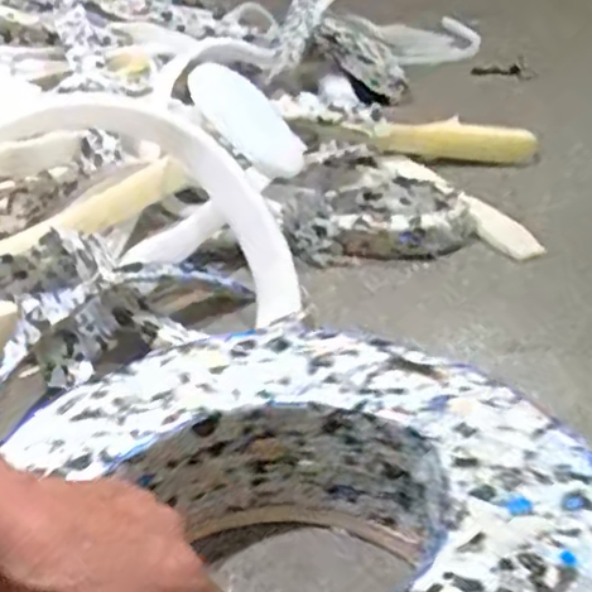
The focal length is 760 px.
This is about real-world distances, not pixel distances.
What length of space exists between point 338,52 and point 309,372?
0.84 meters

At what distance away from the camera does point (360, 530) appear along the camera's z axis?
454mm

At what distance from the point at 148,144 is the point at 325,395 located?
1.513ft

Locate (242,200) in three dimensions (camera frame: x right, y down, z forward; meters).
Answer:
(-0.050, -0.084, 0.706)

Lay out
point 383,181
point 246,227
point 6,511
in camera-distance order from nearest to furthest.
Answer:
point 6,511, point 246,227, point 383,181

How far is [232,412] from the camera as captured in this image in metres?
0.41

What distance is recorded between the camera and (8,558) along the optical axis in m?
0.26

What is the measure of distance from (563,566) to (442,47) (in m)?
1.36

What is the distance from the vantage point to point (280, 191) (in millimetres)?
787

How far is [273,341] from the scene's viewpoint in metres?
0.47

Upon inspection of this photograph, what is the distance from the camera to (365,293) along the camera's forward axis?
73.5cm

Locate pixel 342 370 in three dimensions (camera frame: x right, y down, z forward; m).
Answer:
(0.026, 0.044, 0.446)

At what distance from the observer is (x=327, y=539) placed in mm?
458

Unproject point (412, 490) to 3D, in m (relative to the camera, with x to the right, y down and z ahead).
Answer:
(0.062, 0.106, 0.418)

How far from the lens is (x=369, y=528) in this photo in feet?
1.48

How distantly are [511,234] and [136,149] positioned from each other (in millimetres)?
388

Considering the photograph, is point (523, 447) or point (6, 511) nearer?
point (6, 511)

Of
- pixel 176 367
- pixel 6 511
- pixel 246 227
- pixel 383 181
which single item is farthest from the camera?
pixel 383 181

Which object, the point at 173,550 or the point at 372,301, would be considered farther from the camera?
the point at 372,301

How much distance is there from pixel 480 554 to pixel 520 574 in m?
0.02

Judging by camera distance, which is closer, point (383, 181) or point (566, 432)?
point (566, 432)

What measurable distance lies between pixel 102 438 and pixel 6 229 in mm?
391

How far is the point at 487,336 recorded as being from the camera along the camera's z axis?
2.265 ft
